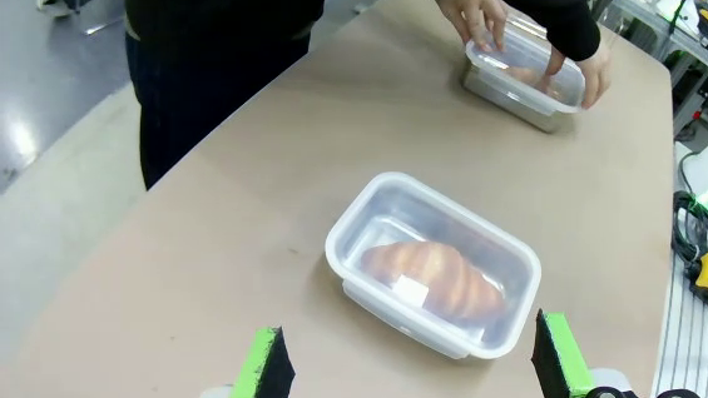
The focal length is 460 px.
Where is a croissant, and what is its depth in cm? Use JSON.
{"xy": [460, 297], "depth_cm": 42.2}
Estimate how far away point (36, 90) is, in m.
1.532
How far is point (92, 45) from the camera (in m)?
1.745
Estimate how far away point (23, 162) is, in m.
1.334
